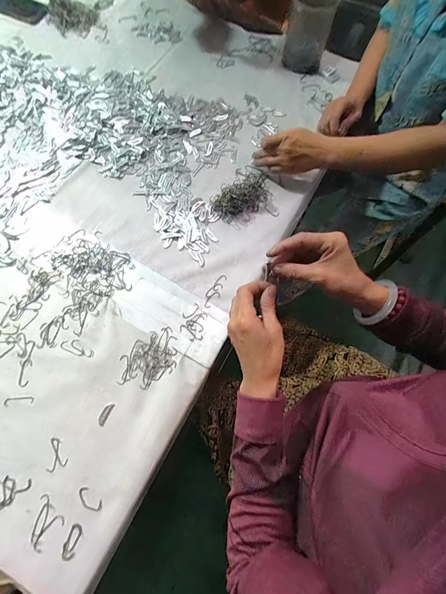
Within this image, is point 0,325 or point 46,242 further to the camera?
point 46,242

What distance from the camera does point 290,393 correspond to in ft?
1.844

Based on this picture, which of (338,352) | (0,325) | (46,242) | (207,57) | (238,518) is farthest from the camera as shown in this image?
(207,57)

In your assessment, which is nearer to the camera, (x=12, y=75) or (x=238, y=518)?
(x=238, y=518)

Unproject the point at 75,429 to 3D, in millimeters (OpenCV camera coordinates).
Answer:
(-232, 208, 456)

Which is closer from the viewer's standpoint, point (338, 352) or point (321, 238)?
point (321, 238)

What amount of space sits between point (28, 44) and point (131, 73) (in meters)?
0.327

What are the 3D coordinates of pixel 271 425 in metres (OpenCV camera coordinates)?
(0.055, 0.146, 0.328)

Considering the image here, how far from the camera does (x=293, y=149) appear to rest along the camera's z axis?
0.546 m

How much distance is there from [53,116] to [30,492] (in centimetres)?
74.9

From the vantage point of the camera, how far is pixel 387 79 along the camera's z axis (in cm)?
65.1

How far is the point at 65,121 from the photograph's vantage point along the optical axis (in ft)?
2.167

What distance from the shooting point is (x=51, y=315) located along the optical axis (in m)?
0.516

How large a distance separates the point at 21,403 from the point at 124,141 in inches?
21.87

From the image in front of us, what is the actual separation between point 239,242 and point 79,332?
33.7cm

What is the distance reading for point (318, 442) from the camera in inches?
13.33

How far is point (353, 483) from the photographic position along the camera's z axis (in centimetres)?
25.5

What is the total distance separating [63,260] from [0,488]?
376 mm

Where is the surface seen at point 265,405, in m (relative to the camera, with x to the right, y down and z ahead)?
(0.048, 0.124, 0.330)

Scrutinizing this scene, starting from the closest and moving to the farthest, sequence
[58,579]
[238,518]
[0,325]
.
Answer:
[238,518] < [58,579] < [0,325]

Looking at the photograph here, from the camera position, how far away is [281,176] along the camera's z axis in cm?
60.9

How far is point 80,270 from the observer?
54.6cm

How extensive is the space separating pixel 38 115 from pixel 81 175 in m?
0.205
